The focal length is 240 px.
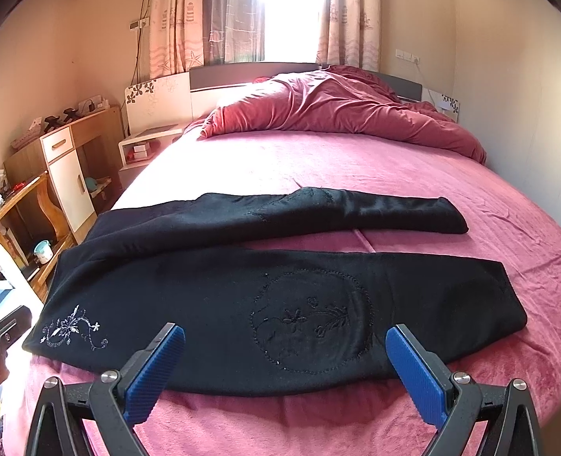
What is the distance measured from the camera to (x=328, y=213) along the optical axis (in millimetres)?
356

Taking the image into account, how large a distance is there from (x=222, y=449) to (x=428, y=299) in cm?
29.0

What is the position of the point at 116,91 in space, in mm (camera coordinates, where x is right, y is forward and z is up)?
(-1357, 1425, 1186)

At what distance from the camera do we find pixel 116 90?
1424 millimetres

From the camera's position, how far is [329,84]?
107.6 centimetres

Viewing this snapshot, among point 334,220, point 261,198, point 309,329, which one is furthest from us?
point 261,198

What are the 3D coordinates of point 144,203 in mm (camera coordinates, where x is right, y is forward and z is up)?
(-316, 499, 64)

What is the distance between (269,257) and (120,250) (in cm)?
22.9

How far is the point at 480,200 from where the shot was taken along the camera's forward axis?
1.771 feet

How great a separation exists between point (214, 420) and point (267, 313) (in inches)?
5.09

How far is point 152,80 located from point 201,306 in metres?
1.842

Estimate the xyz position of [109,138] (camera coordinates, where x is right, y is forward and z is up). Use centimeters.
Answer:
(-146.6, 160.6, 81.6)

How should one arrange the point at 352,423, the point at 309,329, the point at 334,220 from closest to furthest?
the point at 352,423 < the point at 309,329 < the point at 334,220

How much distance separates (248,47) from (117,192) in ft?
5.018

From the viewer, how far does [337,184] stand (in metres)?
0.539

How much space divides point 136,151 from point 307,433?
6.059 ft

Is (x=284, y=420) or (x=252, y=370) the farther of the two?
(x=252, y=370)

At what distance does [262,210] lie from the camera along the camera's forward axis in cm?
35.5

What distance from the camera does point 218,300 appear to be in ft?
0.867

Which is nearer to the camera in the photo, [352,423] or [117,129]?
[352,423]

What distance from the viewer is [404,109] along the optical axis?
1.109 m

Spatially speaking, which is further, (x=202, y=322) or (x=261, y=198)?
(x=261, y=198)

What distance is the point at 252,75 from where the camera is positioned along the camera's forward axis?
4.798 ft
